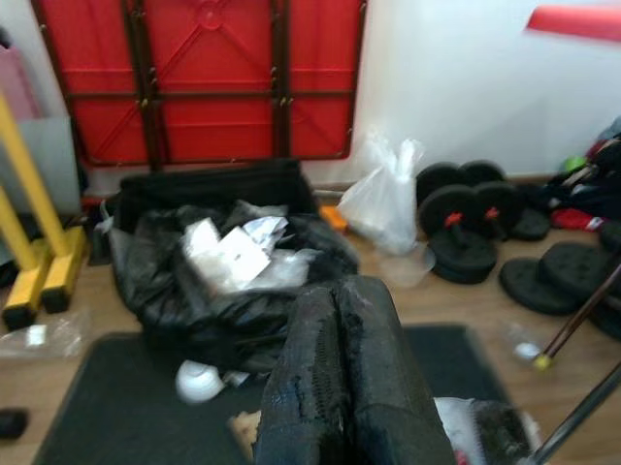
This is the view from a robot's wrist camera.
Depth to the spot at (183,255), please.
89.9cm
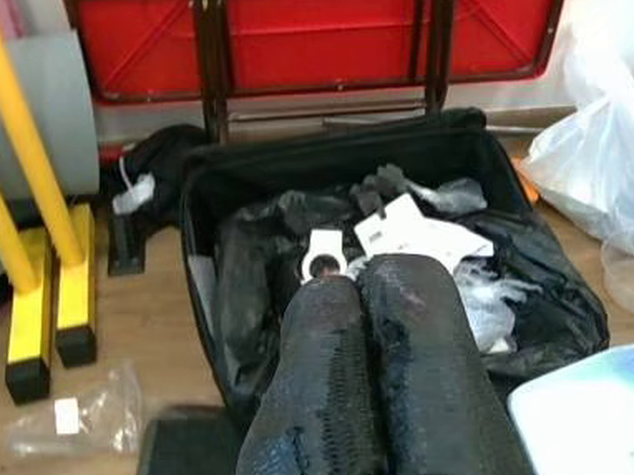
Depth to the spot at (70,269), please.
115.1cm
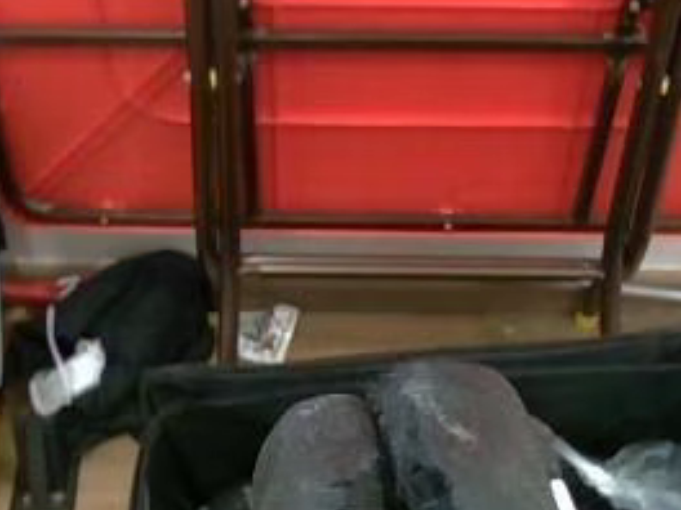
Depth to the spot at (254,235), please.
109.5cm
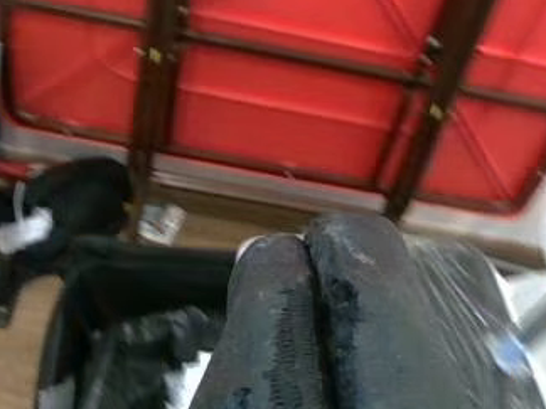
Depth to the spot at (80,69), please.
98.0cm
